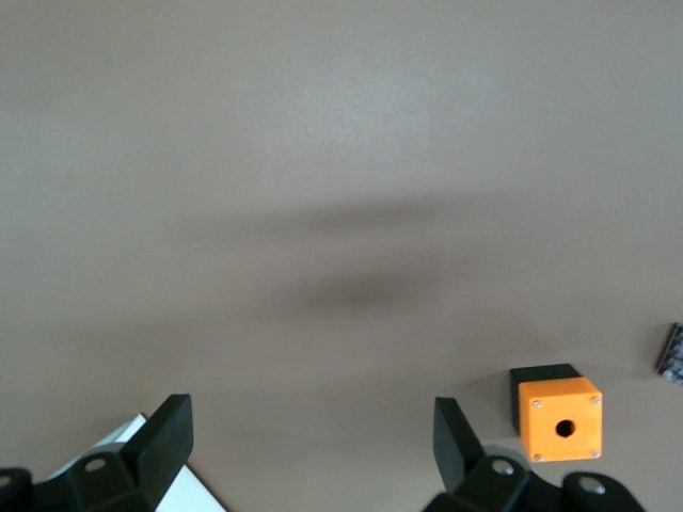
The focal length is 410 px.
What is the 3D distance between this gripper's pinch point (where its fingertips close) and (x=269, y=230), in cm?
31.3

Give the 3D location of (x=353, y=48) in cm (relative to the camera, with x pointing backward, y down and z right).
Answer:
(-40.5, -20.6, 0.9)

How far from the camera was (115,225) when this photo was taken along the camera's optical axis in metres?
0.464

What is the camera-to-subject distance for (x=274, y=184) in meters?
0.442

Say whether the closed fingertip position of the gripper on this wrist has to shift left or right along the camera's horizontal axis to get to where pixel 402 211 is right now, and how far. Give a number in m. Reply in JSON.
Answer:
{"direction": "right", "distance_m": 0.073}

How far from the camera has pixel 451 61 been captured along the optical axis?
0.403 metres

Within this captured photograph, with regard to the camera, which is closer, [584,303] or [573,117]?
[573,117]

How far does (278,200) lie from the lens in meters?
0.446

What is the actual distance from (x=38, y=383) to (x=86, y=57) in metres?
0.401

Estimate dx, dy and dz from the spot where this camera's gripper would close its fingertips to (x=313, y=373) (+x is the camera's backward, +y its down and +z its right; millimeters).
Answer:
(-333, 80, -27)

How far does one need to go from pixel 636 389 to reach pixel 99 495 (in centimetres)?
56.2

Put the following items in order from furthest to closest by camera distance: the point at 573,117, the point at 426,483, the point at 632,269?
the point at 426,483 → the point at 632,269 → the point at 573,117

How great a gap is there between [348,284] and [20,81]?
407 millimetres

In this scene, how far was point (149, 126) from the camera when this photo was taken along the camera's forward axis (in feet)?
1.425

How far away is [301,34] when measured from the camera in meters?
0.404

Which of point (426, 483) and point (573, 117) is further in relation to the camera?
point (426, 483)

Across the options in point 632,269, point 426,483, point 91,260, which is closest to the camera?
point 632,269

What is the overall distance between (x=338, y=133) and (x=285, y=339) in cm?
24.2

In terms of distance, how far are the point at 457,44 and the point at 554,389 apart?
0.365 metres

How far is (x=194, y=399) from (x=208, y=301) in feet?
0.444

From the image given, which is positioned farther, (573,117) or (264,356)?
(264,356)

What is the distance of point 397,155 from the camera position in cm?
42.8

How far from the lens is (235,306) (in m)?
0.481

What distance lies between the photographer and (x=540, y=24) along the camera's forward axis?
0.391 metres

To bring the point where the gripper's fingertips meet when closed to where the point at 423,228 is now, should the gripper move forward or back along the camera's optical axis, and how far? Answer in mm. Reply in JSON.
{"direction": "forward", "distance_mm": 282}

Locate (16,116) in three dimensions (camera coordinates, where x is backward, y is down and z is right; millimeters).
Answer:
(-440, -151, -352)

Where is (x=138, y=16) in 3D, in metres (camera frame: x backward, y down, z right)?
(-0.408, -0.241, -0.206)
